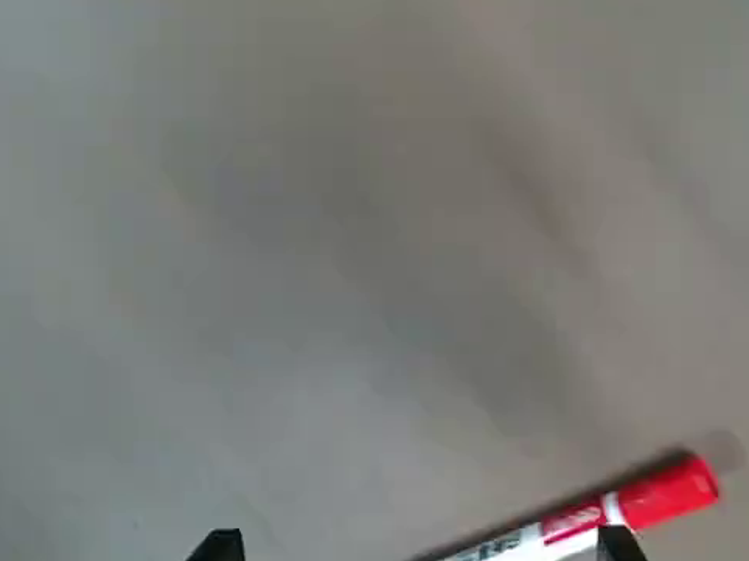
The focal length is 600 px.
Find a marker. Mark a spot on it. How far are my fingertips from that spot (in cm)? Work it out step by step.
Where the fingertips would meet: pixel (426, 530), depth: about 15.6 cm
Marker: pixel (679, 488), depth: about 19.6 cm
Forward = object depth - fingertip depth = 19.6 - 15.6 = 4.0 cm
Right of the fingertips: about 8.1 cm
Down from the fingertips: about 0.1 cm
Total distance = sqrt(forward^2 + right^2 + down^2) = sqrt(4.0^2 + 8.1^2 + 0.1^2) = 9.0 cm
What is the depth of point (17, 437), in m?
0.314
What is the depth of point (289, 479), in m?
0.262
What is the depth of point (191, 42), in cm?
20.1
